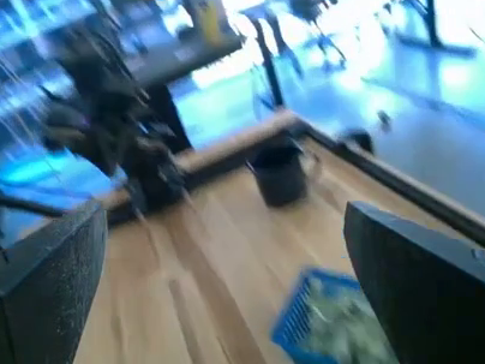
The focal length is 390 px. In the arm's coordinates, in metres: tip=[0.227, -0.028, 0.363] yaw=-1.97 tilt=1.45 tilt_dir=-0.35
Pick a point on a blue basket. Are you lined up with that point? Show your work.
Blue basket: pixel (292, 326)
Spot straight below the gripper: below the picture
Offset right in the picture ≈ -0.020 m
Offset up in the picture ≈ 0.224 m
Picture right, in the arm's axes = (cos(yaw), sin(yaw)) = (cos(-1.97), sin(-1.97)) = (-0.389, -0.921)
Picture up, in the arm's axes = (-sin(yaw), cos(yaw)) = (0.921, -0.389)
Move = offset right × picture right + offset up × picture up = -0.020 × (-0.389, -0.921) + 0.224 × (0.921, -0.389) = (0.214, -0.069) m
Goal = tip + move = (0.227, -0.028) + (0.214, -0.069) = (0.441, -0.097) m
Length of the move = √(0.214² + (-0.069)²) = 0.225 m
Lined up (within 0.02 m)? 0.225 ≥ 0.02, so no
